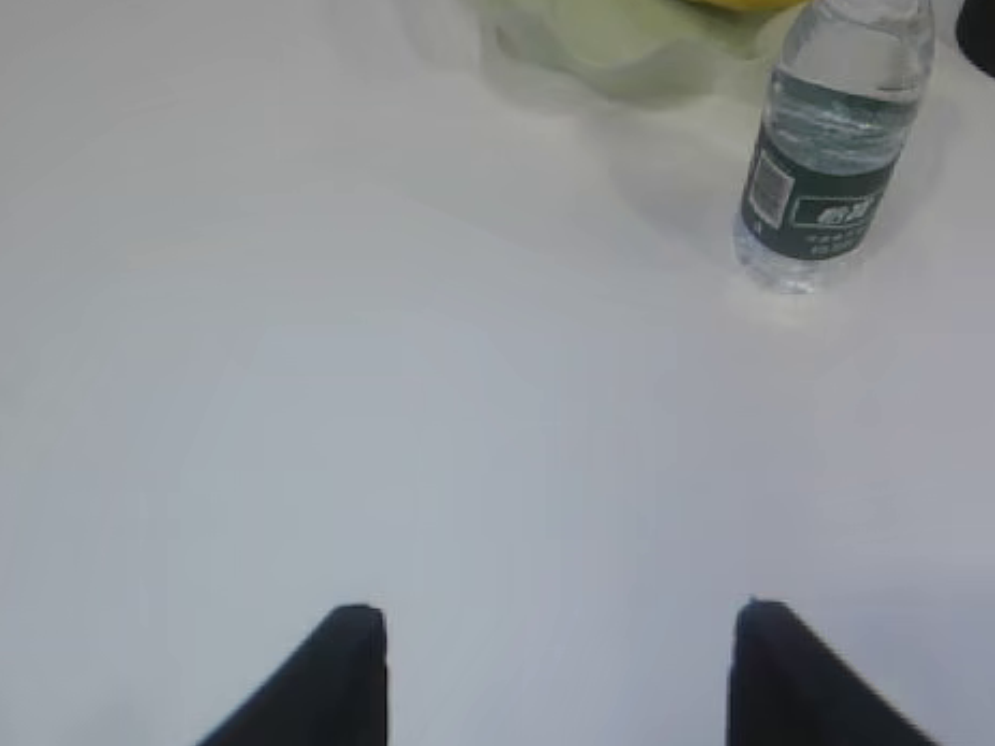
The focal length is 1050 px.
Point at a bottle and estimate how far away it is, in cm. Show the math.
Location: (839, 123)
Edges: (771, 70), (914, 122)
Size in the image = √((914 − 771)² + (122 − 70)²) = 152 px
Actual size ≈ 6.0 cm
Distance = focal length × actual size ÷ size in the image = 1050 × 6.0 ÷ 152 = 41.4 cm
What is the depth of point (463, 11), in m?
0.606
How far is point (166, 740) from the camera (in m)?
0.391
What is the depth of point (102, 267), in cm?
50.7
